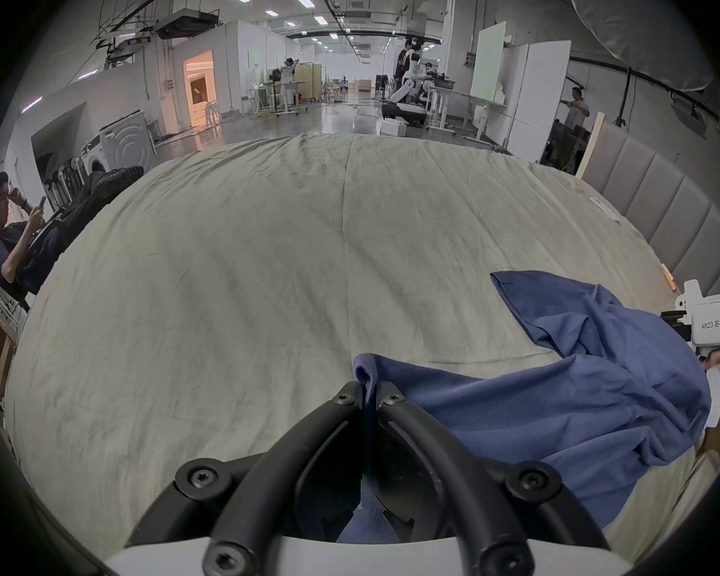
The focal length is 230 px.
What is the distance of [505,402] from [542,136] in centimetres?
298.0

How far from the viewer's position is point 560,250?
29.8 centimetres

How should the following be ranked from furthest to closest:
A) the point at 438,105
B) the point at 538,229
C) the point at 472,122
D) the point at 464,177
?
the point at 472,122
the point at 438,105
the point at 464,177
the point at 538,229

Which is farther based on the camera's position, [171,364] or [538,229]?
[538,229]

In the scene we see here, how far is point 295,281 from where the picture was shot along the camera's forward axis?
0.776ft

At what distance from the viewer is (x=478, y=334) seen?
0.20m

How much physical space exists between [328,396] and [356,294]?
10.2cm

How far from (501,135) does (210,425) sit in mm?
4100

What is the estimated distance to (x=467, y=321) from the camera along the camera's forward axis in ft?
0.68

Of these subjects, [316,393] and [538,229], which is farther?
[538,229]

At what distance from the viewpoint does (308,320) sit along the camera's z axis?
206 millimetres

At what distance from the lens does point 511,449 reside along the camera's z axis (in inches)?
4.59

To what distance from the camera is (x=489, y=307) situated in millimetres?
219

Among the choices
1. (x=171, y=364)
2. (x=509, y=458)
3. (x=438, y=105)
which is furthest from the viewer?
(x=438, y=105)

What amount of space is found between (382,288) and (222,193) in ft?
1.25

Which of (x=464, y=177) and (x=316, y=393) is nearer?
(x=316, y=393)

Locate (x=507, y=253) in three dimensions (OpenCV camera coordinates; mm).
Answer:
(206, -47, 280)

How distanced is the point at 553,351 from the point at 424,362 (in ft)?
0.49

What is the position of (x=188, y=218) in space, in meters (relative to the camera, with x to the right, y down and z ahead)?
(-0.306, -0.121, 0.327)

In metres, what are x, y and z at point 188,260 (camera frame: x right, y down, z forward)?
(-0.231, -0.035, 0.257)

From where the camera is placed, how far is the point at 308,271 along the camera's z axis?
246mm

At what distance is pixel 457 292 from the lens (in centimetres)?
23.1

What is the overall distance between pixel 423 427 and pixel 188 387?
0.643ft
